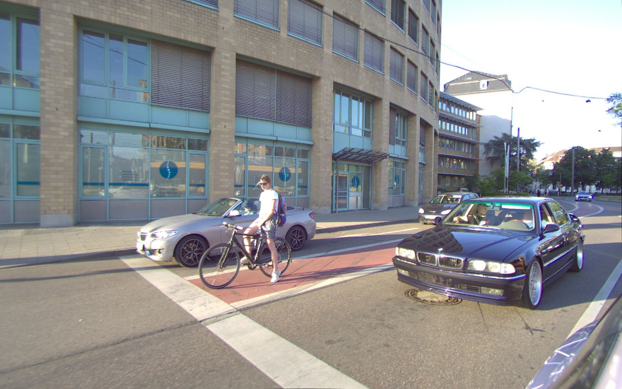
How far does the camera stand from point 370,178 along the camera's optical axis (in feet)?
67.2

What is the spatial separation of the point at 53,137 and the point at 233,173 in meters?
6.40

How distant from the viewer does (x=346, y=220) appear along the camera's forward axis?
557 inches

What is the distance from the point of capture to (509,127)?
6304cm

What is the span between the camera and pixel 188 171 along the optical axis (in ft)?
43.7

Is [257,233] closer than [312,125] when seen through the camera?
Yes

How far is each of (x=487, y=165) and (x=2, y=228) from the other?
71.7 metres

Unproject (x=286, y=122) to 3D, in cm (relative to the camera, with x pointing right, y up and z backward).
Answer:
(-102, 324, -1594)

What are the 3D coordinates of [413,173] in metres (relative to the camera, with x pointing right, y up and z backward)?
(8.15, 1.26, -24.49)

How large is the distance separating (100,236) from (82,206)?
3.42 meters

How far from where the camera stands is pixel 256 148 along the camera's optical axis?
17659 millimetres

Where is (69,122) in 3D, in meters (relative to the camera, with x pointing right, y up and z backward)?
(-7.89, 2.19, -10.69)

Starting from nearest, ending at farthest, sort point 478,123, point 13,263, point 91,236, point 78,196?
point 13,263
point 91,236
point 78,196
point 478,123

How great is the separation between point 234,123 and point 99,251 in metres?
8.21

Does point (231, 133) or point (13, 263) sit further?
point (231, 133)

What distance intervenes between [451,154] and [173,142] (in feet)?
167

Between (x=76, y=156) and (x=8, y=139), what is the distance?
1.95 metres

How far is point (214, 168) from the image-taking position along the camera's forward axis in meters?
13.1

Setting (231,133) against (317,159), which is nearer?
(231,133)

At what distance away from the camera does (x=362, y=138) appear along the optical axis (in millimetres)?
19840

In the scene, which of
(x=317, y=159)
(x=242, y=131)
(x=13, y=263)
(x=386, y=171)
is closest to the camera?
(x=13, y=263)

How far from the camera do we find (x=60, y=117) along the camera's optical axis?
10.6 metres

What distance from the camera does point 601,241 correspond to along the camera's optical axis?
944 centimetres
